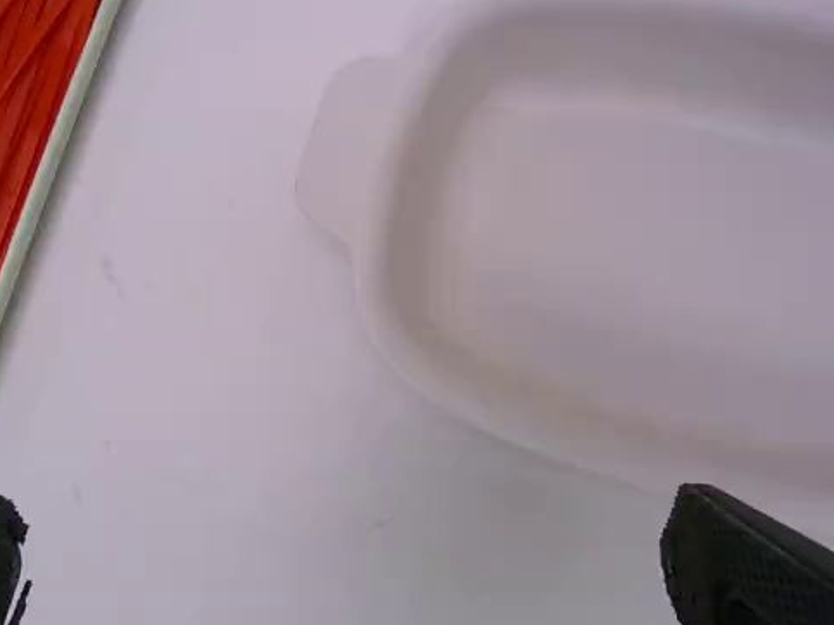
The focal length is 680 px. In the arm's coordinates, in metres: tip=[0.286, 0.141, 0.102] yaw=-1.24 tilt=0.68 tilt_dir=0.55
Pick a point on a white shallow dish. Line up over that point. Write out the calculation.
White shallow dish: at (632, 242)
Spot straight below the gripper: (417, 471)
Offset right in the picture: about 0.074 m
Offset up in the picture: about 0.075 m
Picture right, in the arm's axes = (cos(yaw), sin(yaw)) = (cos(-1.24), sin(-1.24)) = (0.325, -0.946)
Picture up, in the arm's axes = (-sin(yaw), cos(yaw)) = (0.946, 0.325)
Move = offset right * picture right + offset up * picture up = 0.074 * (0.325, -0.946) + 0.075 * (0.946, 0.325) = (0.095, -0.046) m
Target = tip + move = (0.286, 0.141) + (0.095, -0.046) = (0.381, 0.095) m
Length of the move = sqrt(0.095^2 + (-0.046)^2) = 0.106 m
Lined up before moving (within 0.02 m)? 0.106 >= 0.02, so no
